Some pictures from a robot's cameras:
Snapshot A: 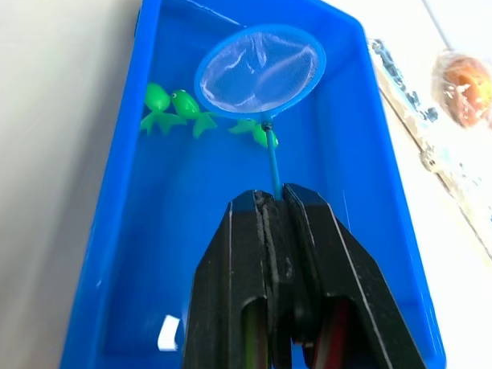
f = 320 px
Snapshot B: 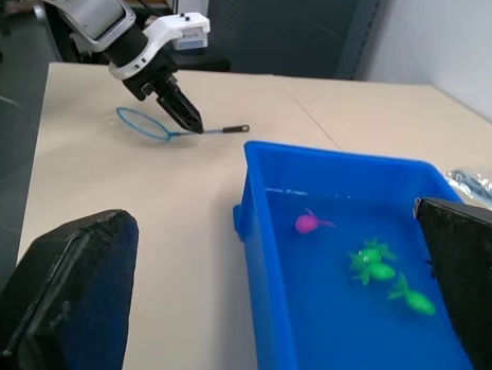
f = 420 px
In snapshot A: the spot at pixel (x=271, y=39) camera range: 0.179 meters.
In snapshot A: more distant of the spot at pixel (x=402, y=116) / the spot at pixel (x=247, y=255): The spot at pixel (x=402, y=116).
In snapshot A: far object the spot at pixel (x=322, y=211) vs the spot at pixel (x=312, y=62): The spot at pixel (x=312, y=62).
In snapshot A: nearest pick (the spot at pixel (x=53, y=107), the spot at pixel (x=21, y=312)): The spot at pixel (x=21, y=312).
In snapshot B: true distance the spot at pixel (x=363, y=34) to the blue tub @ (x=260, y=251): 0.874 meters.
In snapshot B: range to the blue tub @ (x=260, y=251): 0.280 meters.
